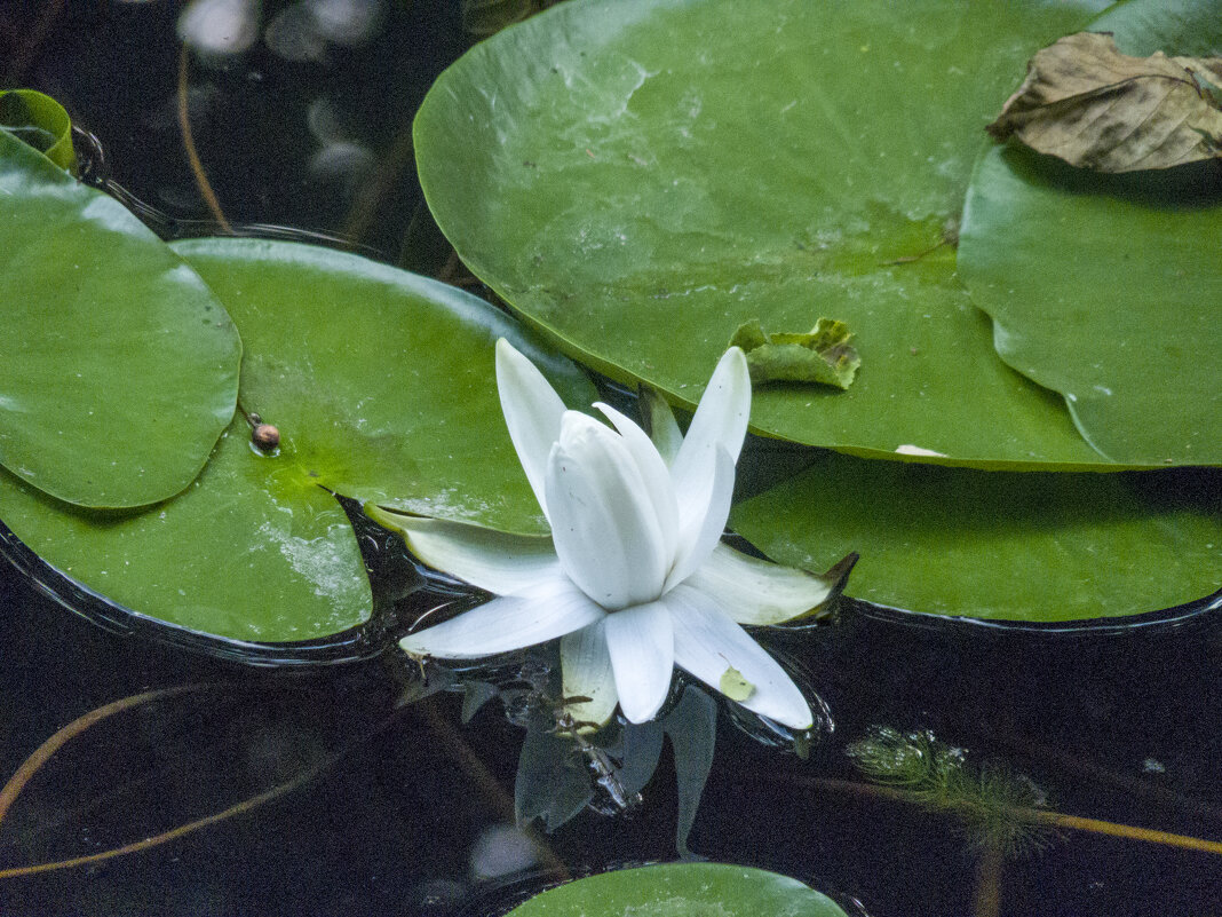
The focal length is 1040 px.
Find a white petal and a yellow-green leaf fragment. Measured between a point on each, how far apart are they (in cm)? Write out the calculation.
White petal: at (508, 623), depth ≈ 26.1 cm
Yellow-green leaf fragment: at (800, 354), depth ≈ 28.0 cm
Difference across the image ≈ 10.3 cm
Depth difference = 28.0 - 26.1 = 1.9 cm
Straight-line distance = √(difference across the image² + depth difference²) = √(10.3² + 1.9²) = 10.5 cm
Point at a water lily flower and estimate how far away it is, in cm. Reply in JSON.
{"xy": [623, 555], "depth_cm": 24.9}
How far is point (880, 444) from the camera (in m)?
0.28
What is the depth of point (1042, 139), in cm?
29.9
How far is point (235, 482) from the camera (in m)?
0.29
